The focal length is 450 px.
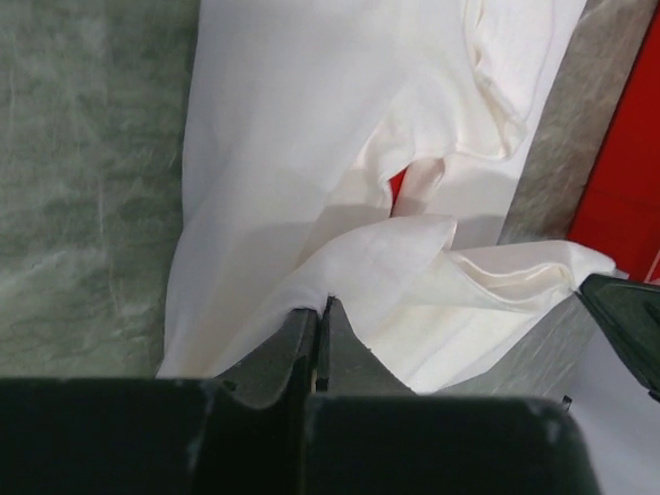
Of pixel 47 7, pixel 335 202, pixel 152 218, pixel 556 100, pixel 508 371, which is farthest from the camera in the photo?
pixel 508 371

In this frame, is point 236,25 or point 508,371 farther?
point 508,371

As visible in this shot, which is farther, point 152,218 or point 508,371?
point 508,371

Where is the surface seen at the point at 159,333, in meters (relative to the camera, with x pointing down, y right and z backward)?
(0.037, -0.073, -0.191)

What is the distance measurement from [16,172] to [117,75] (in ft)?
0.142

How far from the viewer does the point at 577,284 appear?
244 millimetres

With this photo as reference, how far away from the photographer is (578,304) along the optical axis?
523mm

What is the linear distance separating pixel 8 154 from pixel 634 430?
78.4 cm

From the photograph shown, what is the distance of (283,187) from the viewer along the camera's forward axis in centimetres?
18.4

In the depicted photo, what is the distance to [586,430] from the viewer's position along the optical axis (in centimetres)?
67.5

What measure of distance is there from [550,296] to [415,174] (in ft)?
0.320

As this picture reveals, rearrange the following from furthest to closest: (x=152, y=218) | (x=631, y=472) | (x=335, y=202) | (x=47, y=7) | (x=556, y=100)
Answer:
(x=631, y=472), (x=556, y=100), (x=335, y=202), (x=152, y=218), (x=47, y=7)

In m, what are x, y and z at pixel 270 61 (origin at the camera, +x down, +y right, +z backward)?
(-0.068, -0.022, -0.164)

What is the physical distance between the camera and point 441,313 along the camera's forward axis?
0.699 ft

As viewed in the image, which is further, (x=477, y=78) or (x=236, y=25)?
(x=477, y=78)

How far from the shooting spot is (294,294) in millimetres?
141

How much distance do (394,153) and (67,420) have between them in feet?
0.630

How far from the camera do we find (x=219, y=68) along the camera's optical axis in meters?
0.157

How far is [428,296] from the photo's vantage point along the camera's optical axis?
202 millimetres

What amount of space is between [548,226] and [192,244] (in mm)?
323

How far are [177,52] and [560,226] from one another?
0.366m

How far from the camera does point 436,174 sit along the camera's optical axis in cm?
24.0

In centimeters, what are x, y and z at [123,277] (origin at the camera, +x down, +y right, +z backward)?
(1.2, -7.9, -17.2)
